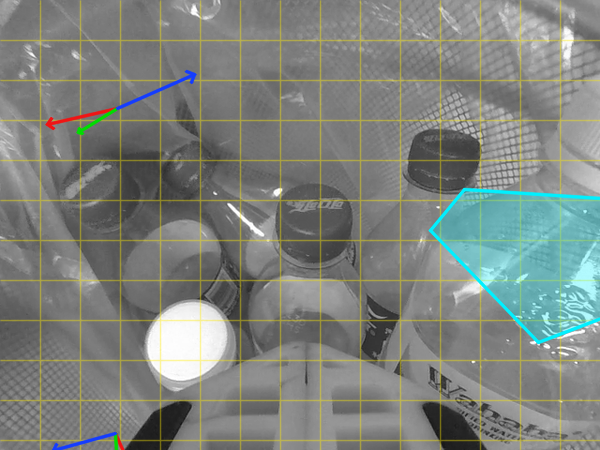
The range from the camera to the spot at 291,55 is 7.1 in.
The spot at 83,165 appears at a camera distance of 6.5 in.
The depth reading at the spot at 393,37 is 6.2 in.
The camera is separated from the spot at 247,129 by 8.2 in.
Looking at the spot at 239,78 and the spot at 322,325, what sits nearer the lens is the spot at 322,325.
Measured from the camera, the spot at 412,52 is 6.1 in away.
